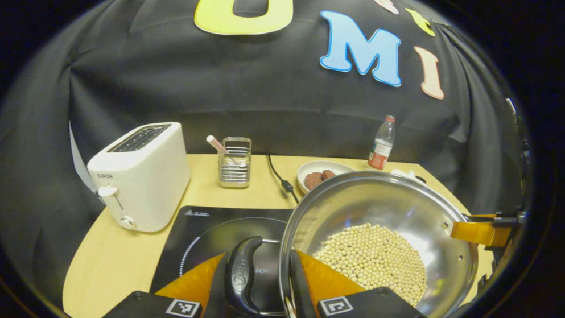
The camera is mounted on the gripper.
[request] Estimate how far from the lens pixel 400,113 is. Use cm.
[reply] The depth is 63.1 centimetres.
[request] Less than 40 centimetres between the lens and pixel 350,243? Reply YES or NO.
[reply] YES
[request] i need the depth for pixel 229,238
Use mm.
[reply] I'd say 233 millimetres.
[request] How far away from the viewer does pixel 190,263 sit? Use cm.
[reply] About 18.0 centimetres from the camera.
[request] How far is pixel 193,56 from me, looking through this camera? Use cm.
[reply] The depth is 40.9 centimetres.
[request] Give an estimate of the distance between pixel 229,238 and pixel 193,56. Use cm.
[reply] Approximately 54.1 centimetres.
